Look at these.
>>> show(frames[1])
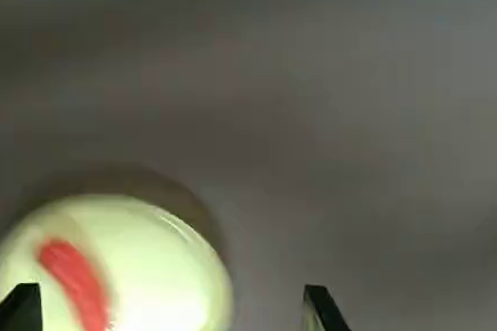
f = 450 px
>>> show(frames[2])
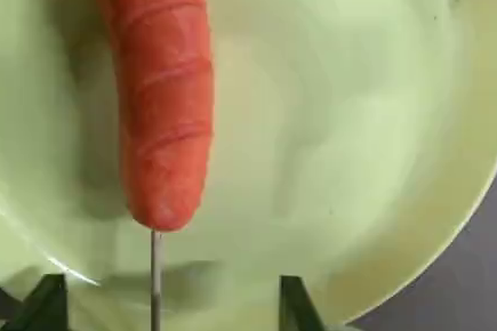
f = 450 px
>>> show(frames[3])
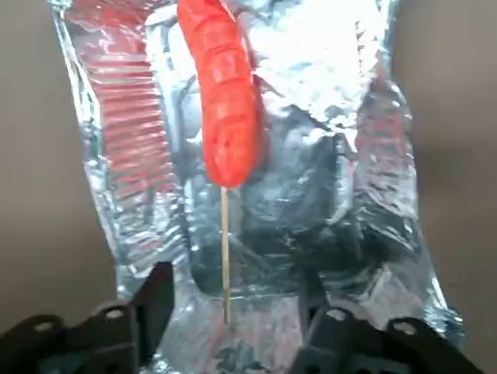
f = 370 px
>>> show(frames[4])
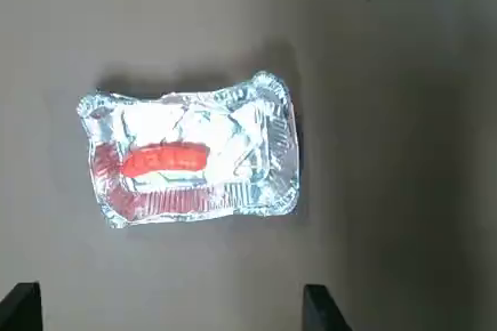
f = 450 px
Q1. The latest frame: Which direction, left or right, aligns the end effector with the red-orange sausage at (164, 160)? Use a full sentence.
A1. To grasp the red-orange sausage at (164, 160), the jaws have to slide left.

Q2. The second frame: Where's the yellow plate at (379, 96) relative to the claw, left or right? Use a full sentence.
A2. Relative to the end effector, the yellow plate at (379, 96) falls on the right.

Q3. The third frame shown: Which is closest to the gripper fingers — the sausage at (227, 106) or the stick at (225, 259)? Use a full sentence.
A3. Relative to the fingertips, the closer of the sausage at (227, 106) and the stick at (225, 259) is the stick.

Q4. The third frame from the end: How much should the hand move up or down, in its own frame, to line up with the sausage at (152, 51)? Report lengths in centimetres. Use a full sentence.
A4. In the end effector frame, the vertical misalignment between the approach axis and the sausage at (152, 51) is 8.0 cm up.

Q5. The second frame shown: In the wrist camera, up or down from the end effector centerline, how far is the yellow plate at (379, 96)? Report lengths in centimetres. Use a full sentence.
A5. In the gripper frame, the yellow plate at (379, 96)'s up/down displacement from the approach line is 6.8 cm up.

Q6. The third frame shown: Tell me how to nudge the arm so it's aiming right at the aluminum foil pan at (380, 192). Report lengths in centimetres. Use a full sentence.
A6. The sideways and vertical offset from the gripper's axis to the aluminum foil pan at (380, 192) is 6.5 cm to the right and 3.2 cm up.

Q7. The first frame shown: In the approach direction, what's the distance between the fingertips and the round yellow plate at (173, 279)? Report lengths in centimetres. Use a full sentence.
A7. Looking down the gripper's axis, the fingertips are behind the round yellow plate at (173, 279) by 20.4 cm.

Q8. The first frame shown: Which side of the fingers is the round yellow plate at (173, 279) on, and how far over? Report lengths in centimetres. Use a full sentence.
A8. In the left-right direction, the round yellow plate at (173, 279) is displaced from the claw by 1.6 cm to the left.

